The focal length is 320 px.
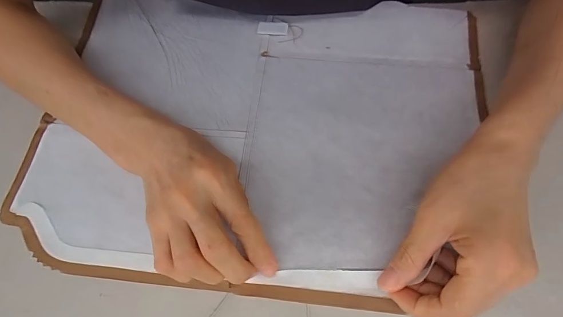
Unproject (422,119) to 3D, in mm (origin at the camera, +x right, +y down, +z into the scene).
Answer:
(130, -36, 300)

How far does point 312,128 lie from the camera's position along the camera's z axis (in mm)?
306

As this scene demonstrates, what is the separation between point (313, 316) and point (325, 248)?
4.9 centimetres

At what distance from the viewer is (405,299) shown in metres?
0.212

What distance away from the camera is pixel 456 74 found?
0.323m

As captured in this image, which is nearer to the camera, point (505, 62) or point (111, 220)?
point (111, 220)

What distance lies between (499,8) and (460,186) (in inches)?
10.22

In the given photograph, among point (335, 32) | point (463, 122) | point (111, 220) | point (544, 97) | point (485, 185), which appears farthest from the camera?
point (335, 32)

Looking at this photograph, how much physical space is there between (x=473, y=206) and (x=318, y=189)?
11.6 cm

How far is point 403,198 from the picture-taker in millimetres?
269

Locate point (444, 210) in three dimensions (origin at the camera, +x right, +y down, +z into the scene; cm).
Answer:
(10.3, 3.3, 20.6)

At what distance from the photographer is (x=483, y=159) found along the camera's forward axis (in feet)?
0.664

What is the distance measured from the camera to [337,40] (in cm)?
34.7

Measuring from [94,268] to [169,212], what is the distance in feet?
0.300

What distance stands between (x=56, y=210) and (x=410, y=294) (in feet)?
0.932

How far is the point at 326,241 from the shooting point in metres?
0.252

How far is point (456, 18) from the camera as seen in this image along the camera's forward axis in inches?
13.99

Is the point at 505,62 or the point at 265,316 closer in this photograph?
the point at 265,316

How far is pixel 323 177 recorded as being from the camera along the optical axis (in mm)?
279

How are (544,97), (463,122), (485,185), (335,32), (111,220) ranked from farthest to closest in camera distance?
1. (335,32)
2. (463,122)
3. (111,220)
4. (544,97)
5. (485,185)

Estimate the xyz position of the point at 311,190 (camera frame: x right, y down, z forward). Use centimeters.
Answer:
(2.5, 2.7, 27.5)

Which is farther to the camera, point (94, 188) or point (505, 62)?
point (505, 62)

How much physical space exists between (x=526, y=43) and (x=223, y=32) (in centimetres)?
28.9
